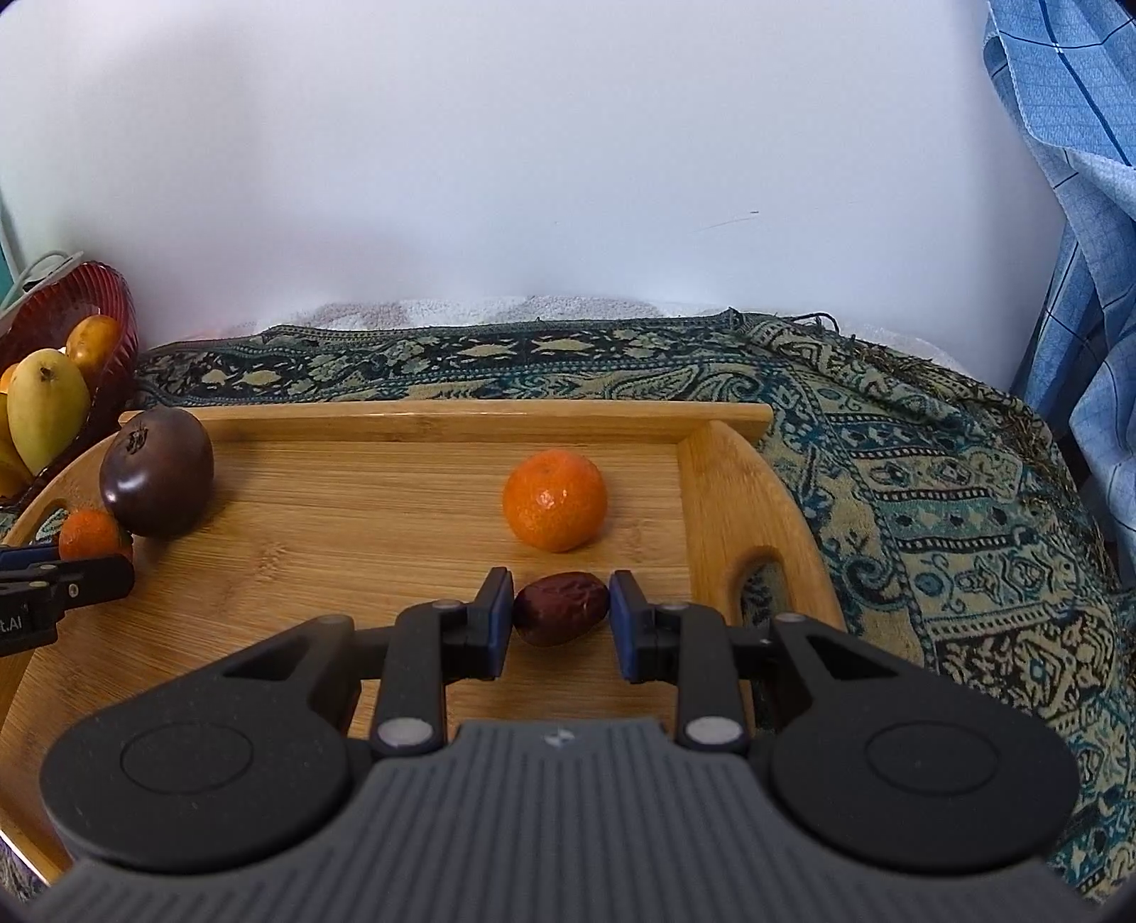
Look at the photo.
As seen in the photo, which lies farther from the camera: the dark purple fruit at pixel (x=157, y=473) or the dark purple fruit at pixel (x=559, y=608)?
the dark purple fruit at pixel (x=157, y=473)
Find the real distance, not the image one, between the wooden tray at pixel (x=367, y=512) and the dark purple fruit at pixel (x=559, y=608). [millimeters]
110 mm
